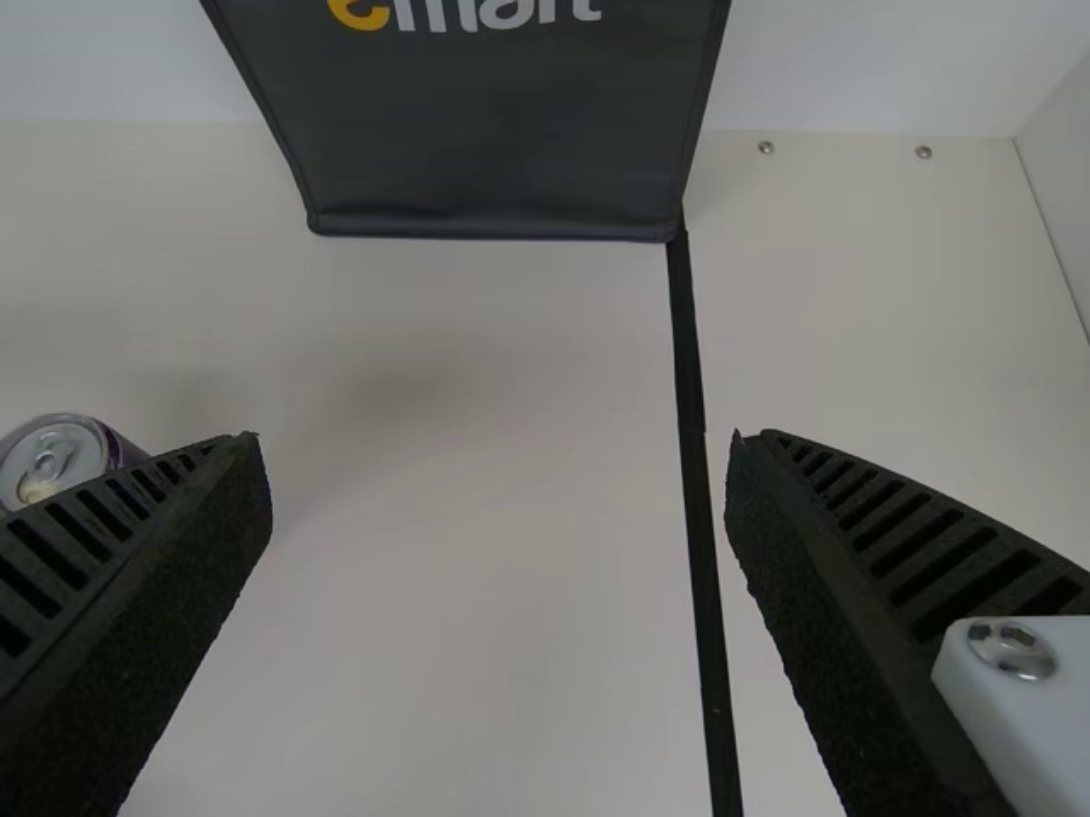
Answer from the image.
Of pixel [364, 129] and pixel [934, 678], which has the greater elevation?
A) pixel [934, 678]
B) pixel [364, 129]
A) pixel [934, 678]
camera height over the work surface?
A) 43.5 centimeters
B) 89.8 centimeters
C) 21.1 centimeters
A) 43.5 centimeters
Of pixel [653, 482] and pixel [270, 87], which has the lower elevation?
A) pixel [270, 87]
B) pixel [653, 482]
B) pixel [653, 482]
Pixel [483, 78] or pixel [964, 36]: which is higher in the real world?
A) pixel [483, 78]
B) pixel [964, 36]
A) pixel [483, 78]
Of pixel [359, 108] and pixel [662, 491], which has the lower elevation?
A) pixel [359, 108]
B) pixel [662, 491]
B) pixel [662, 491]
